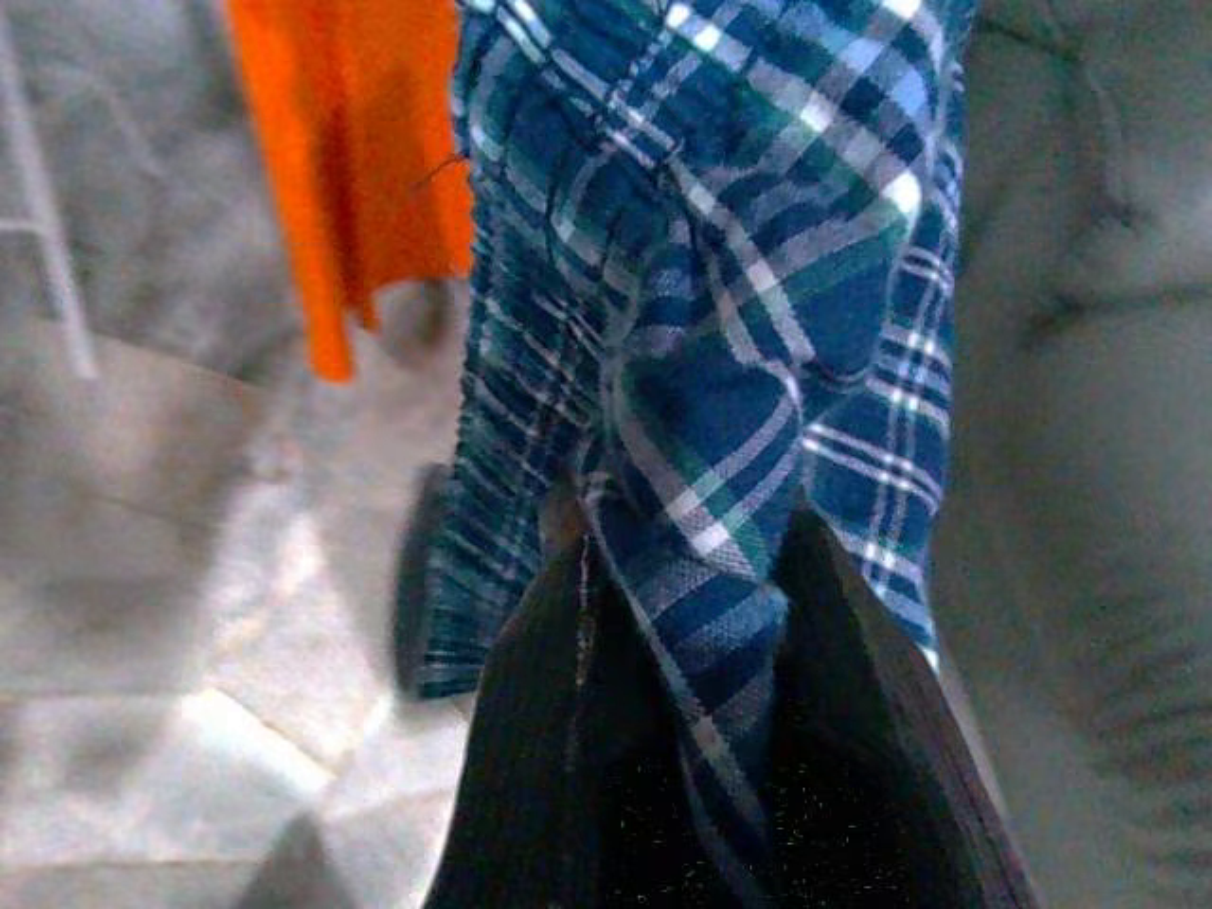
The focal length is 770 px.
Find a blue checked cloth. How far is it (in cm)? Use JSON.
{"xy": [716, 180], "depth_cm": 8.5}
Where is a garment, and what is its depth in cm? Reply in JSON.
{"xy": [860, 762], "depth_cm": 5.6}
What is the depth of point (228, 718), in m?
0.75
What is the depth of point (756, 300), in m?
0.07
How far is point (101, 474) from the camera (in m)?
0.88
